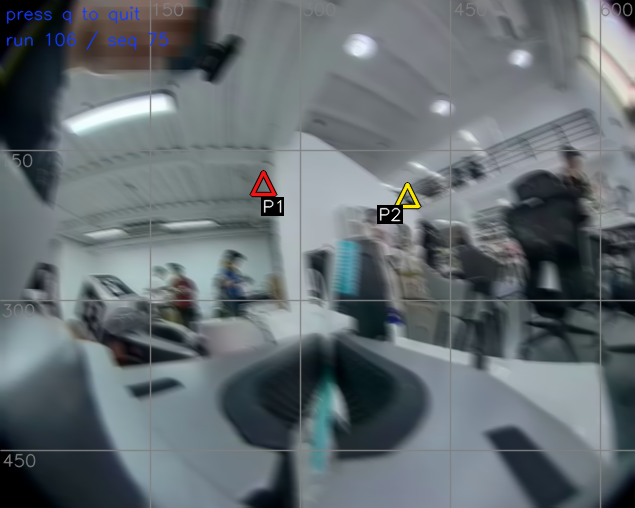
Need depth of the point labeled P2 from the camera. Measured from the camera, the point labeled P2 is 21.1 feet away.
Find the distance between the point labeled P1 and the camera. The photo places the point labeled P1 at a depth of 9.0 feet.
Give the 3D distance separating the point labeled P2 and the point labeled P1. The real-world distance between the point labeled P2 and the point labeled P1 is approximately 20.5 feet.
